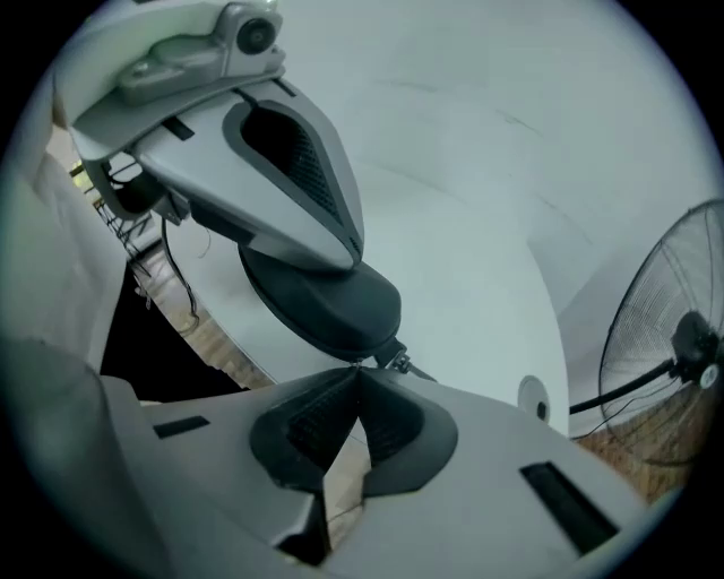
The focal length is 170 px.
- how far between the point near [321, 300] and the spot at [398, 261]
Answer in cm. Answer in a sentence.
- From the point near [321, 300] to the spot at [398, 261] it is 14.0cm.
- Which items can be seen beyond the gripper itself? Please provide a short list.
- Black fan, white table, dark rounded object
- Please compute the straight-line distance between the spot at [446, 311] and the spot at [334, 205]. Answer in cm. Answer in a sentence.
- Going straight from the spot at [446, 311] to the spot at [334, 205] covers 15.4cm.
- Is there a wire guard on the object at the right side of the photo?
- Yes, the object at the right side has a round wire guard.
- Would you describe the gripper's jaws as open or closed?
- The gripper's jaws appear to be closed or nearly closed, as their tips meet.
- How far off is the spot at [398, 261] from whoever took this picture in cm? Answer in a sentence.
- The camera sees the spot at [398, 261] at a depth of 21.3cm.
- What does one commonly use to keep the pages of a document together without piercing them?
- A paper clip
